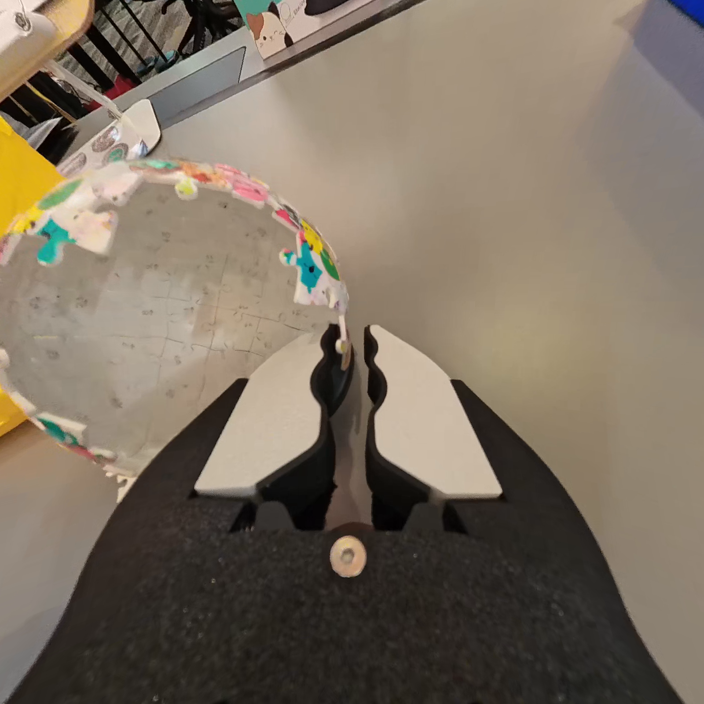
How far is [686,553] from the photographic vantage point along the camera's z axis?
108mm

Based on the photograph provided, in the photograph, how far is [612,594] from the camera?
4.9 centimetres

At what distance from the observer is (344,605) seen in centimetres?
4.4

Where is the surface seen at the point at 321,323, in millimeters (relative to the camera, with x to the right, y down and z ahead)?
(-11, -11, 111)

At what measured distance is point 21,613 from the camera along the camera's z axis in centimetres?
19.6

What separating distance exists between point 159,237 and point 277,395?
5.8 centimetres

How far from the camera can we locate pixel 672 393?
0.411 feet

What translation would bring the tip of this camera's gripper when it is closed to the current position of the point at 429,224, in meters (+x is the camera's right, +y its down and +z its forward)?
(0.053, -0.076, 0.058)

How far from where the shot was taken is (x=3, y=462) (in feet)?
0.855

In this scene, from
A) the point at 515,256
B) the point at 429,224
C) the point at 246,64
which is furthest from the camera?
the point at 246,64

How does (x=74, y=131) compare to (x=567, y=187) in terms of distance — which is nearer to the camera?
(x=567, y=187)

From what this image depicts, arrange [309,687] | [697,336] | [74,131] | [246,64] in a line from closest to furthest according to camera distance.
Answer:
[309,687], [697,336], [246,64], [74,131]

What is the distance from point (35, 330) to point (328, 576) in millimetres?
95

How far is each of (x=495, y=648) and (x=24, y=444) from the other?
38.0cm

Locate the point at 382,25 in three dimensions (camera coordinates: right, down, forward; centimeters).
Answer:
(3.3, -34.5, 31.2)

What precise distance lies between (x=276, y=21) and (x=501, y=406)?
0.488m

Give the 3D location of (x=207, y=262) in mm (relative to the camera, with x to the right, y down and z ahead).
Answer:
(-47, -29, 95)

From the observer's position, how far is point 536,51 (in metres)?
0.224

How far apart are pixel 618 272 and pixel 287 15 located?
1.481ft

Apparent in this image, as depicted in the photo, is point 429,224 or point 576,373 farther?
point 429,224

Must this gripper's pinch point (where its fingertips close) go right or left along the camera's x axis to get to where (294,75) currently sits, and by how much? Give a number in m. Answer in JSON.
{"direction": "left", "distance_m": 0.065}

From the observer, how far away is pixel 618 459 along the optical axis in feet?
0.406

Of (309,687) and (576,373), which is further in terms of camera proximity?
(576,373)

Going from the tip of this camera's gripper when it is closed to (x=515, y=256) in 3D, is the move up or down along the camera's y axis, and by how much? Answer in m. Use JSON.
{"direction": "up", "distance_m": 0.045}

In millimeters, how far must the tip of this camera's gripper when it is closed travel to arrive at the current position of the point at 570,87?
234

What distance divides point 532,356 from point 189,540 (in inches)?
6.20

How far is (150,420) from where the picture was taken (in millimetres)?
98
